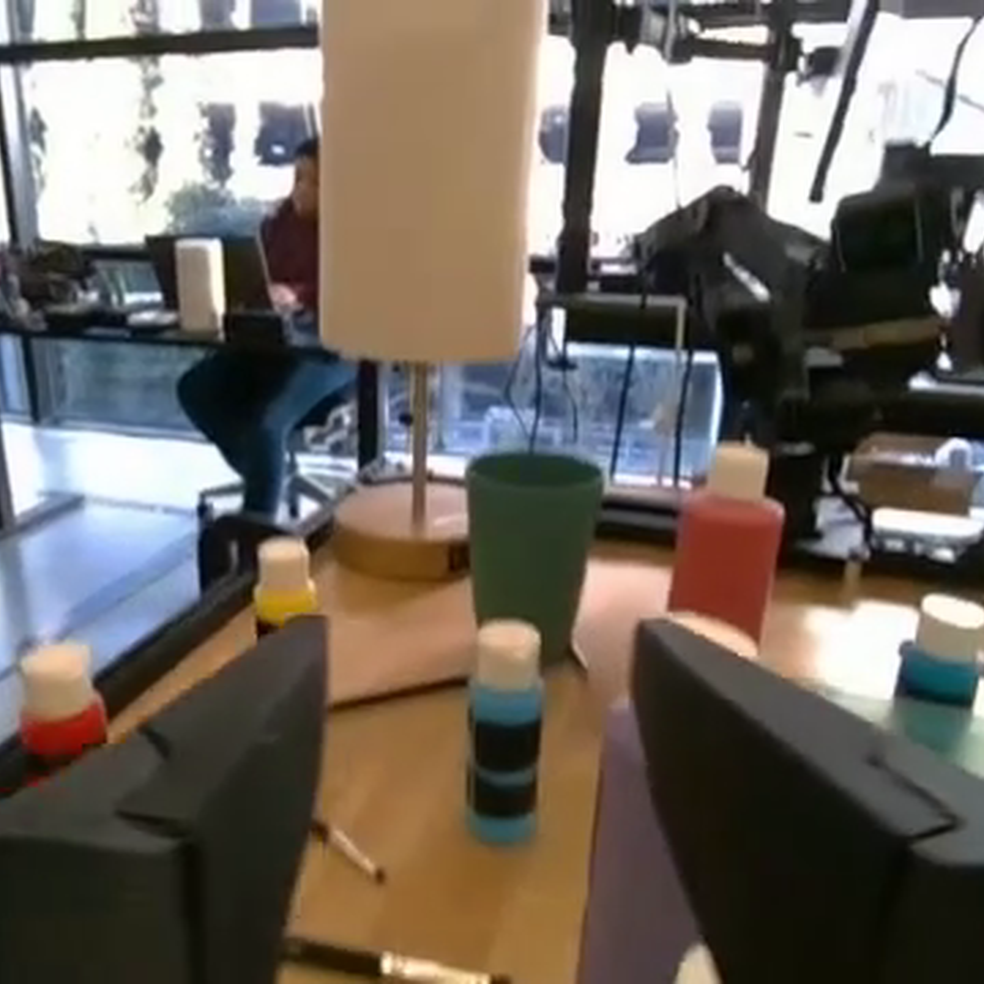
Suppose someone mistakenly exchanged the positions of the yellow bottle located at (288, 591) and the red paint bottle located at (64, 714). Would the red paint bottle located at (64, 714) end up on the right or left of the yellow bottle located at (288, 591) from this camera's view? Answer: Right
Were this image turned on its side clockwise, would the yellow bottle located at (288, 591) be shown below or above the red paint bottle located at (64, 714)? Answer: Below
